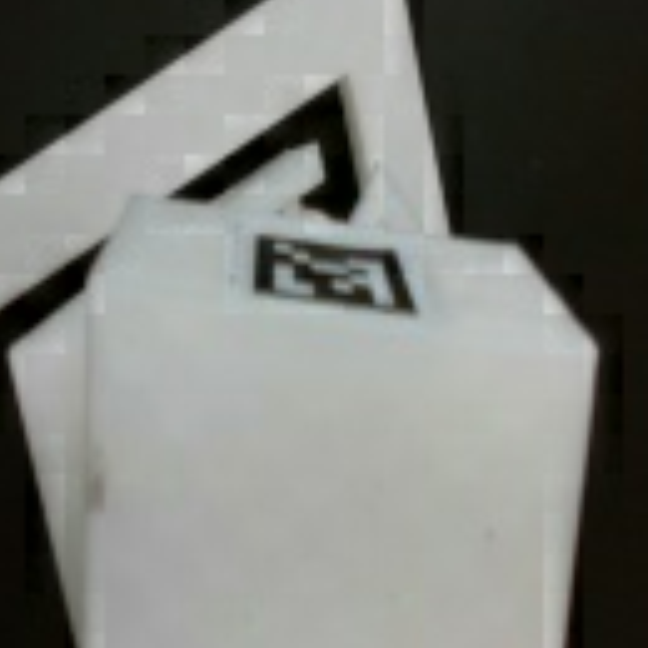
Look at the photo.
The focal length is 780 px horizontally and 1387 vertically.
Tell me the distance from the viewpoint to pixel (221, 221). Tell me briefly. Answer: Maybe 0.111 meters.
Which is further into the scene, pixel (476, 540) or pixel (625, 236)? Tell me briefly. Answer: My answer is pixel (625, 236).
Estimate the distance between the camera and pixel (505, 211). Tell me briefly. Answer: Depth: 0.275 meters.
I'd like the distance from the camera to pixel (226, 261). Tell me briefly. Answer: I'd say 0.098 meters.
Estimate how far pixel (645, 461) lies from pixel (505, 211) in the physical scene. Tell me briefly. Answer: That's roughly 0.071 meters.
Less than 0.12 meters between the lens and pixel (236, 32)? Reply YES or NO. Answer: NO
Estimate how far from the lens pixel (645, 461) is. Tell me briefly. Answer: About 0.286 meters from the camera.
